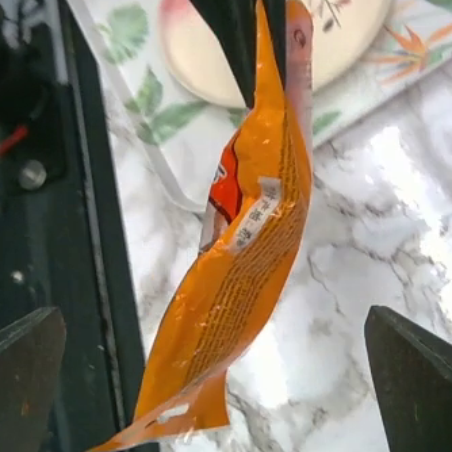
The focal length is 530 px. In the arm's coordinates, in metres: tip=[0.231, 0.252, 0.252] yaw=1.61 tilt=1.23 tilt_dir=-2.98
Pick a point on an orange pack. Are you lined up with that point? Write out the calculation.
Orange pack: at (225, 301)
Spot straight below the gripper: (339, 386)
Gap right in the image ≈ -0.005 m
Gap up in the image ≈ 0.011 m
Image right, in the arm's axes = (cos(yaw), sin(yaw)) = (cos(1.61), sin(1.61)) = (-0.039, 0.999)
Image up, in the arm's axes = (-sin(yaw), cos(yaw)) = (-0.999, -0.039)
Move = gap right * image right + gap up * image up = -0.005 * (-0.039, 0.999) + 0.011 * (-0.999, -0.039) = (-0.011, -0.005) m
New position = tip + move = (0.231, 0.252) + (-0.011, -0.005) = (0.220, 0.247) m
Distance to move = sqrt((-0.011)^2 + (-0.005)^2) = 0.012 m
Lined up (within 0.02 m)? 0.012 < 0.02, so yes
